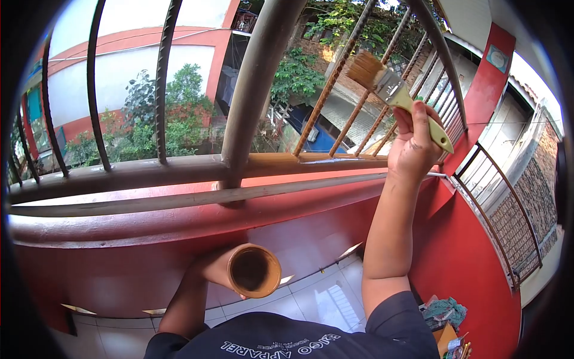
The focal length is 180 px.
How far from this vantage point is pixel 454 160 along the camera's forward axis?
1221 mm

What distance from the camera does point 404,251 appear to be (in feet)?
0.866

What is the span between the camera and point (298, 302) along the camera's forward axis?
1311mm

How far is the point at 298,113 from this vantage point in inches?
280.58

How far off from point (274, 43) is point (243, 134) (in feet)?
0.429

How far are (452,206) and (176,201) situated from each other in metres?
2.011

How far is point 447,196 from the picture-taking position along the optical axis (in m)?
1.088

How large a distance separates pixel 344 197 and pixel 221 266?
326 mm

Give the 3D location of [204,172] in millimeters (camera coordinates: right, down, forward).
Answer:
(-128, -16, 262)

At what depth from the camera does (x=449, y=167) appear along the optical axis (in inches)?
49.67

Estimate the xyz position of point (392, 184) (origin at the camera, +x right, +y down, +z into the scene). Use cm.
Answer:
(15.9, 0.2, 24.8)

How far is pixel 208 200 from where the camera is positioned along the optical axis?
0.920 ft

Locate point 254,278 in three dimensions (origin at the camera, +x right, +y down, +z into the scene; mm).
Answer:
(-63, 180, 310)

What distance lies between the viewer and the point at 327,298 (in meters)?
1.503

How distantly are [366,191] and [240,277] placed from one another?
15.18 inches

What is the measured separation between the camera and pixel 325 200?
42.0 centimetres

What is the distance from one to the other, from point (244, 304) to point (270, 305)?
0.207 metres
